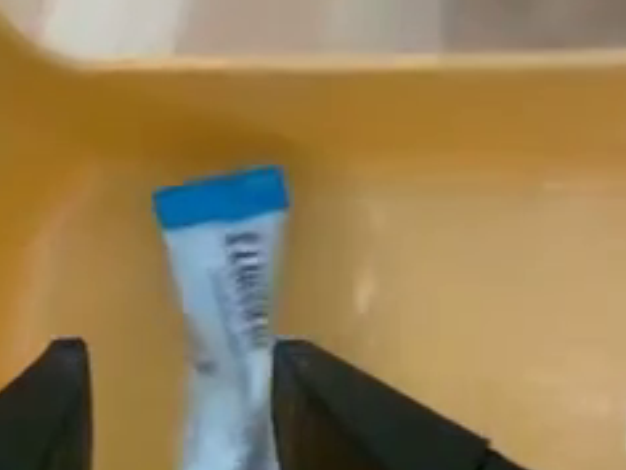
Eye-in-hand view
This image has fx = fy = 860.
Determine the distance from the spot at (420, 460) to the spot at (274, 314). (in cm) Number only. 15.3
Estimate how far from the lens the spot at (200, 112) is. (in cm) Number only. 21.4
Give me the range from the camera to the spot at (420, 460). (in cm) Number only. 7.7
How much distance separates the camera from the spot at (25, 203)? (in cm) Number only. 23.1
